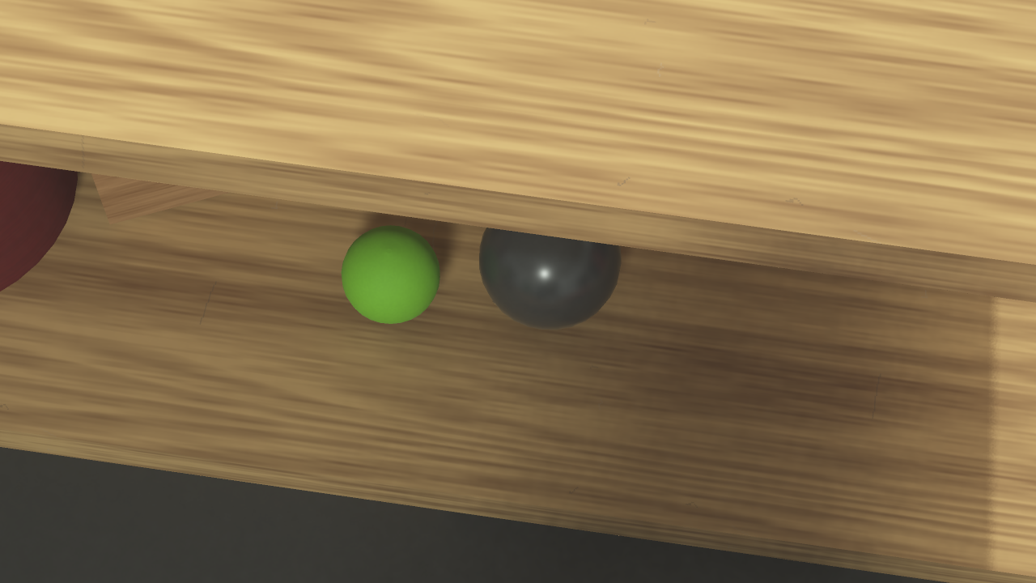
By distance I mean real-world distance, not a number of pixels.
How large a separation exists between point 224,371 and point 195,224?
0.160 feet

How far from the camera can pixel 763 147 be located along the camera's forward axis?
33.5 centimetres

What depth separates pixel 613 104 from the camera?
33.8 cm

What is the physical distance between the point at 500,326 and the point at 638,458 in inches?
2.18

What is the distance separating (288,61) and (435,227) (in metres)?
0.18

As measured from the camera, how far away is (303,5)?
1.139ft

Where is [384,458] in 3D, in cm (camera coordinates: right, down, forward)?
(-3.7, 4.6, 48.0)

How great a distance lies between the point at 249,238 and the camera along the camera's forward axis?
510 millimetres

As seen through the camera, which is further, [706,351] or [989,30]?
[706,351]

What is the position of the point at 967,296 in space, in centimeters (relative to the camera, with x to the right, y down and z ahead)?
(13.1, 0.2, 50.8)

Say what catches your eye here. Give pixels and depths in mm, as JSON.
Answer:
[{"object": "ball", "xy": [547, 277], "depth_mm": 468}]

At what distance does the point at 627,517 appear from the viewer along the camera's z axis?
474 mm

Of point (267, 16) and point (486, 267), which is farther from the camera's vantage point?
point (486, 267)

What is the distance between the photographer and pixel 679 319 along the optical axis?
1.647ft

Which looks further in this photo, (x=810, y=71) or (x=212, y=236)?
(x=212, y=236)

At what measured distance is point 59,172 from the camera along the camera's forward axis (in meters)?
0.50

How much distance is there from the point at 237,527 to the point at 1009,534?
212 mm

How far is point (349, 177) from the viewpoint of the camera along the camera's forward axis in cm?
33.2
